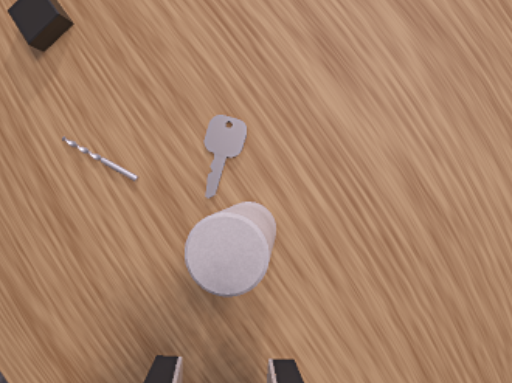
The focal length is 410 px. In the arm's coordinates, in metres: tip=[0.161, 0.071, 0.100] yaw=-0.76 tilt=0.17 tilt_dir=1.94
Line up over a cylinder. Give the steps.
Cylinder: pixel (231, 248)
Going straight down, the gripper lands at: (251, 294)
Offset right in the image ≈ 0.000 m
Offset up in the image ≈ 0.041 m
Image right, in the arm's axes = (cos(yaw), sin(yaw)) = (cos(-0.76), sin(-0.76)) = (0.725, -0.689)
Image up, in the arm's axes = (-sin(yaw), cos(yaw)) = (0.689, 0.725)
Move = offset right · image right + offset up · image up = 0.000 · (0.725, -0.689) + 0.041 · (0.689, 0.725) = (0.028, 0.030) m
Goal = tip + move = (0.161, 0.071) + (0.028, 0.030) = (0.189, 0.101) m
Distance to move = √(0.028² + 0.030²) = 0.041 m
Lined up before the move (within 0.02 m)? 0.041 ≥ 0.02, so no
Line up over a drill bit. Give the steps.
Drill bit: pixel (103, 160)
Going straight down, the gripper lands at: (251, 294)
Offset right in the image ≈ -0.092 m
Offset up in the image ≈ 0.078 m
Image right, in the arm's axes = (cos(yaw), sin(yaw)) = (cos(-0.76), sin(-0.76)) = (0.725, -0.689)
Image up, in the arm's axes = (-sin(yaw), cos(yaw)) = (0.689, 0.725)
Move = offset right · image right + offset up · image up = -0.092 · (0.725, -0.689) + 0.078 · (0.689, 0.725) = (-0.013, 0.120) m
Goal = tip + move = (0.161, 0.071) + (-0.013, 0.120) = (0.148, 0.191) m
Distance to move = √((-0.013)² + 0.120²) = 0.121 m
Lined up before the move (within 0.02 m)? 0.121 ≥ 0.02, so no
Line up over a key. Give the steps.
Key: pixel (222, 146)
Going straight down, the gripper lands at: (251, 294)
Offset right in the image ≈ -0.019 m
Offset up in the image ≈ 0.085 m
Image right, in the arm's axes = (cos(yaw), sin(yaw)) = (cos(-0.76), sin(-0.76)) = (0.725, -0.689)
Image up, in the arm's axes = (-sin(yaw), cos(yaw)) = (0.689, 0.725)
Move = offset right · image right + offset up · image up = -0.019 · (0.725, -0.689) + 0.085 · (0.689, 0.725) = (0.045, 0.075) m
Goal = tip + move = (0.161, 0.071) + (0.045, 0.075) = (0.206, 0.146) m
Distance to move = √(0.045² + 0.075²) = 0.087 m
Lined up before the move (within 0.02 m)? 0.087 ≥ 0.02, so no
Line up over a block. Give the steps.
Block: pixel (39, 17)
Going straight down, the gripper lands at: (251, 294)
Offset right in the image ≈ -0.136 m
Offset up in the image ≈ 0.172 m
Image right, in the arm's axes = (cos(yaw), sin(yaw)) = (cos(-0.76), sin(-0.76)) = (0.725, -0.689)
Image up, in the arm's axes = (-sin(yaw), cos(yaw)) = (0.689, 0.725)
Move = offset right · image right + offset up · image up = -0.136 · (0.725, -0.689) + 0.172 · (0.689, 0.725) = (0.020, 0.218) m
Goal = tip + move = (0.161, 0.071) + (0.020, 0.218) = (0.181, 0.289) m
Distance to move = √(0.020² + 0.218²) = 0.219 m
Lined up before the move (within 0.02 m)? 0.219 ≥ 0.02, so no
